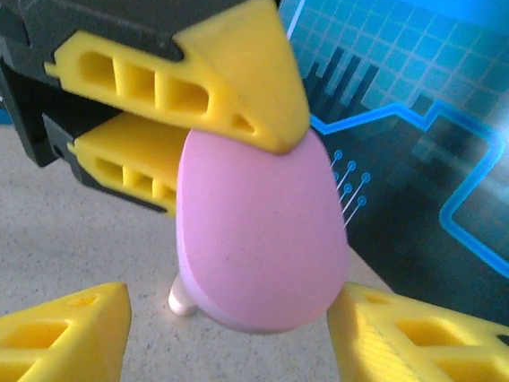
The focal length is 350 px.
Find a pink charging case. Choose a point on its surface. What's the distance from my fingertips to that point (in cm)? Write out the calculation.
Where the fingertips would meet: at (228, 300), depth ~ 9.3 cm
Pink charging case: at (258, 230), depth ~ 7.5 cm
Forward = object depth - fingertip depth = 7.5 - 9.3 = -1.8 cm
Right of the fingertips ~ 0.6 cm
Down from the fingertips ~ -2.2 cm
Total distance = sqrt(forward**2 + right**2 + down**2) = sqrt((-1.8)**2 + 0.6**2 + (-2.2)**2) = 2.9 cm
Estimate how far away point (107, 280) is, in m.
0.429
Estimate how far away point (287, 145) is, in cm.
8.4
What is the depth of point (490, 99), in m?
0.475
